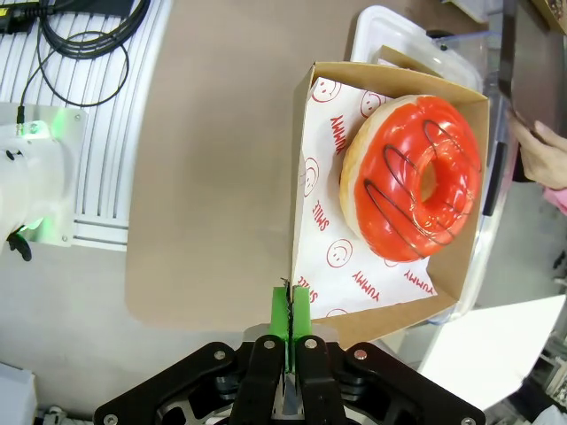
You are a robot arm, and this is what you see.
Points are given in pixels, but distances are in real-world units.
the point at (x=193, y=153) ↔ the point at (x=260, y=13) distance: 21.2 cm.
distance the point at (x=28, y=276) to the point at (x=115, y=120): 118.7 cm.
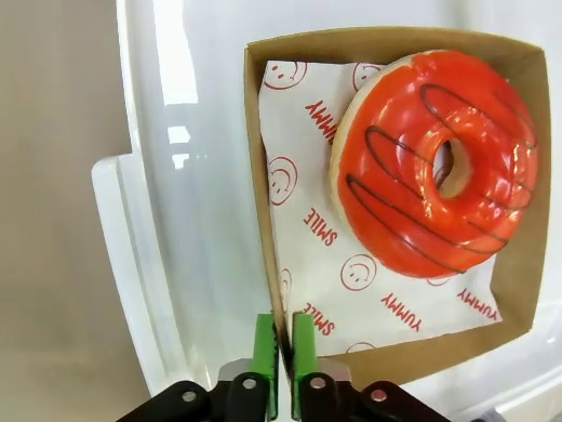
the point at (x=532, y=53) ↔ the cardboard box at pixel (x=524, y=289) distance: 11.2 cm.
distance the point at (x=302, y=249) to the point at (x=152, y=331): 6.8 cm.
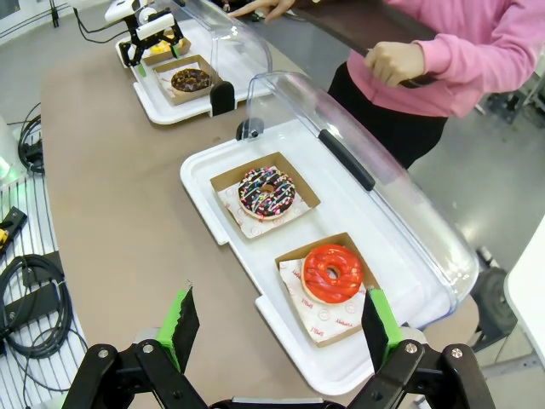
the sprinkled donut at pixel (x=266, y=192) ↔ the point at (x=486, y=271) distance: 122.9 cm.
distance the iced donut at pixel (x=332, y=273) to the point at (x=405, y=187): 17.2 cm.
